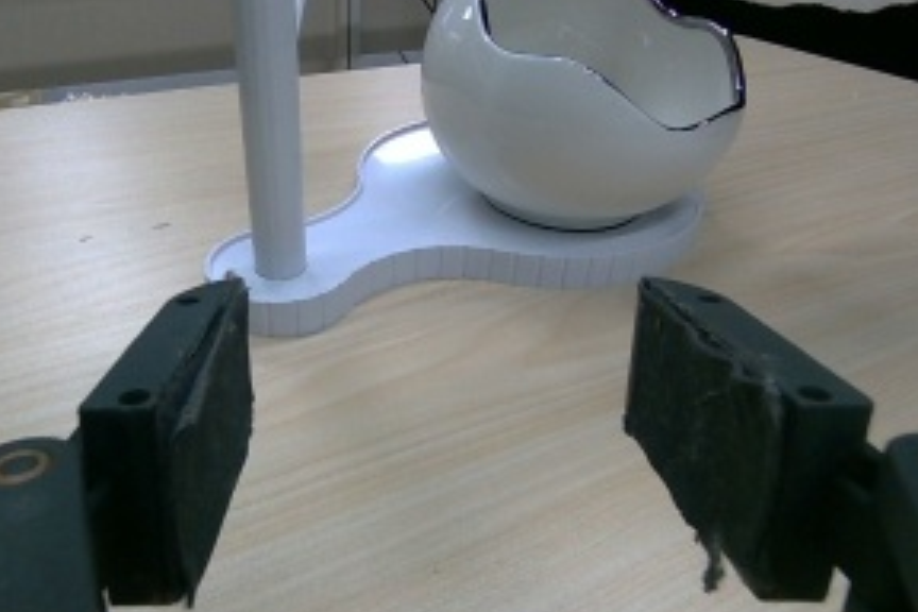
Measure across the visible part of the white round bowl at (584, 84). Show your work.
Actual span ≈ 12.5 cm
Opposite edges: (431, 25), (713, 166)
Span in the image = √((713 - 431)² + (166 - 25)²) = 315 px
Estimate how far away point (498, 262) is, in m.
0.28
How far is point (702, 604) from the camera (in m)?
0.17
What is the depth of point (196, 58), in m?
1.62
